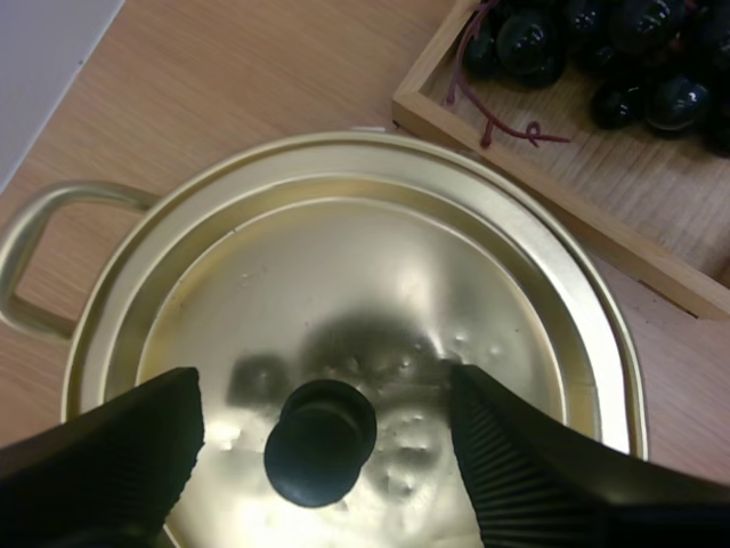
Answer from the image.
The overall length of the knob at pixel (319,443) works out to 0.03 m.
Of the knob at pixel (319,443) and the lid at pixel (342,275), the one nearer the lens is the knob.
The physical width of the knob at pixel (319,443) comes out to 0.02 m.
